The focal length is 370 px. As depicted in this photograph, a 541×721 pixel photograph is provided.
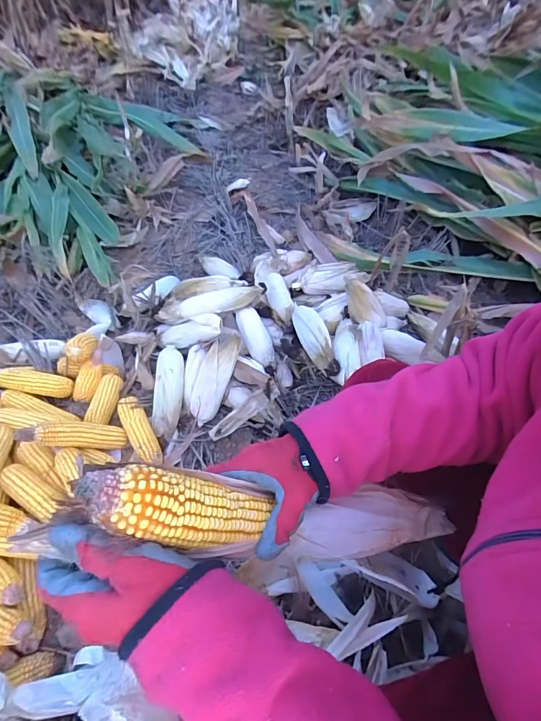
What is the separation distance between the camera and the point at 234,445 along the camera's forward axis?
2.997 ft

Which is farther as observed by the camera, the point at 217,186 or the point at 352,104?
the point at 217,186

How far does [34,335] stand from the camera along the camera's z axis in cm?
121.6

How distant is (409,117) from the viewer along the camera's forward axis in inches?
54.46

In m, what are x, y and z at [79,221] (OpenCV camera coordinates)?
(-0.732, -0.521, 1.598)

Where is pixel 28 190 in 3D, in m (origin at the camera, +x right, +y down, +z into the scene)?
(-1.059, -0.731, 1.852)

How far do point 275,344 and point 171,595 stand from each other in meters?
0.80

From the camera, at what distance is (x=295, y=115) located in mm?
2015

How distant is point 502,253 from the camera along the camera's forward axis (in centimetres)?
114.2

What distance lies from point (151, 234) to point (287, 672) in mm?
1653

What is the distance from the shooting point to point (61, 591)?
0.23 m

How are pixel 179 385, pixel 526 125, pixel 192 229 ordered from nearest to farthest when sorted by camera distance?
pixel 179 385, pixel 526 125, pixel 192 229

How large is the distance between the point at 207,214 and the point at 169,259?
1.082 feet

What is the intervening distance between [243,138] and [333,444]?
7.608ft

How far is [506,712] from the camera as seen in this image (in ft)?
0.66

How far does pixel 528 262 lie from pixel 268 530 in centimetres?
111.1

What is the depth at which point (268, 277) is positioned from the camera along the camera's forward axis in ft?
3.66

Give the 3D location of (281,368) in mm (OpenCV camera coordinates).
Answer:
(33, 27, 971)

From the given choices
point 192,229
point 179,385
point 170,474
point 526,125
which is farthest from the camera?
point 192,229

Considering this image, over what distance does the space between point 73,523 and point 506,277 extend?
1275mm

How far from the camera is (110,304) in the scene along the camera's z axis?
1321mm

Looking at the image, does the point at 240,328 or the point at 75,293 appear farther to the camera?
the point at 75,293

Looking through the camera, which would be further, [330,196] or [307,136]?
[307,136]
